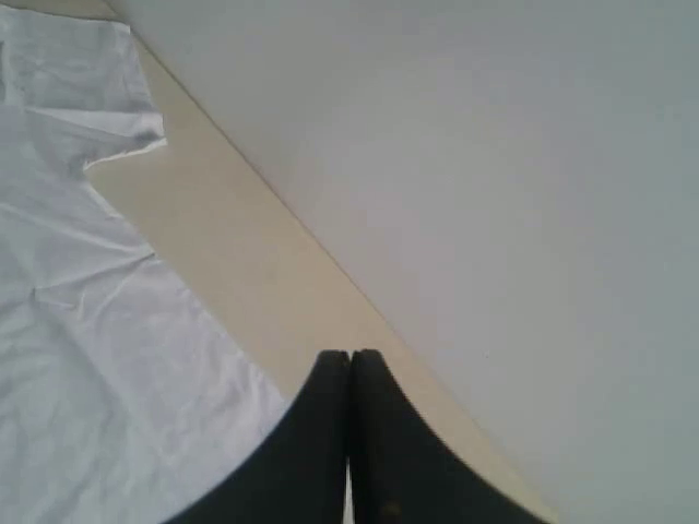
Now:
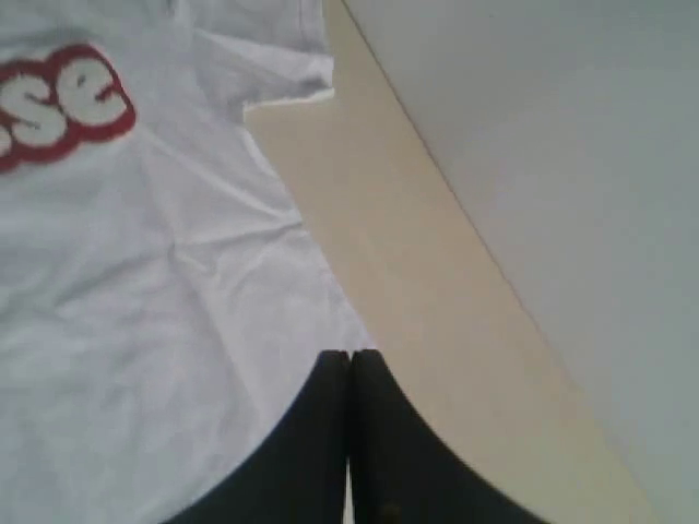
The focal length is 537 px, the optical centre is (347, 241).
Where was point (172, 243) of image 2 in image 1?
[32, 289]
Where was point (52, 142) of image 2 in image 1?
out of view
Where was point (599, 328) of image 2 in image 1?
[415, 293]
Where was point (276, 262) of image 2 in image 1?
[134, 290]
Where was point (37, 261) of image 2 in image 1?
out of view
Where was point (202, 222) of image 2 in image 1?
[58, 266]
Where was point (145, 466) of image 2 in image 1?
[37, 478]
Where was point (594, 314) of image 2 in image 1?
[409, 283]
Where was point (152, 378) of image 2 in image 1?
[31, 404]
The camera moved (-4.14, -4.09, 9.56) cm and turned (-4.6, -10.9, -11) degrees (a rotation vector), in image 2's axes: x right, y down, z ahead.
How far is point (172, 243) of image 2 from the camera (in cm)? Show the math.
In image 1: (32, 289)
Lens distortion: small
Corrected for the turn = (32, 289) rotated by (4.6, 10.9, 11) degrees = (157, 197)
Disparity in y = 197 - 243 = -46 px
Pixels from centre = 197 - 241 = -44 px
Depth = (focal length × move down - pixels from centre × move ahead) / disparity = (537 × (-4.09) - (-44) × 9.56) / (-46) = (-2196.33 - (-420.64)) / (-46) = -1775.69 / (-46) = 38.6 cm
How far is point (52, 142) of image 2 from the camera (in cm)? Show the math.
In image 1: out of view, so can't triangulate
Depth by eye ≈ 33.0 cm
